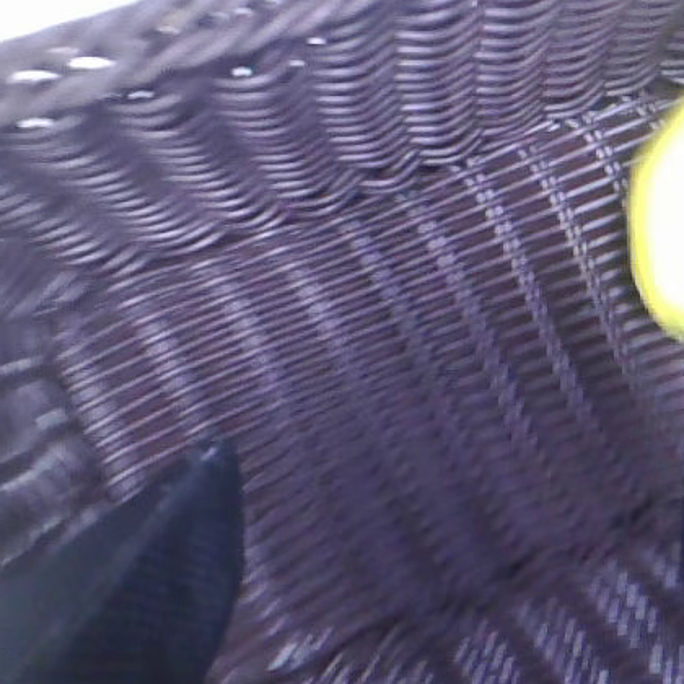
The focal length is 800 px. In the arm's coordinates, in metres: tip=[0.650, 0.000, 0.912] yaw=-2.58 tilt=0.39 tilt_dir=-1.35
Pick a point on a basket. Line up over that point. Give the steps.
Basket: at (484, 385)
Spot straight below the gripper: (400, 392)
Gap right in the image ≈ 0.027 m
Gap up in the image ≈ 0.002 m
Image right, in the arm's axes = (cos(yaw), sin(yaw)) = (cos(-2.58), sin(-2.58)) = (-0.846, -0.533)
Image up, in the arm's axes = (-sin(yaw), cos(yaw)) = (0.533, -0.846)
Move = gap right × image right + gap up × image up = 0.027 × (-0.846, -0.533) + 0.002 × (0.533, -0.846) = (-0.022, -0.016) m
New position = tip + move = (0.650, 0.000) + (-0.022, -0.016) = (0.628, -0.016) m
Length of the move = √((-0.022)² + (-0.016)²) = 0.027 m
Already lined up (within 0.02 m)? 0.027 ≥ 0.02, so no
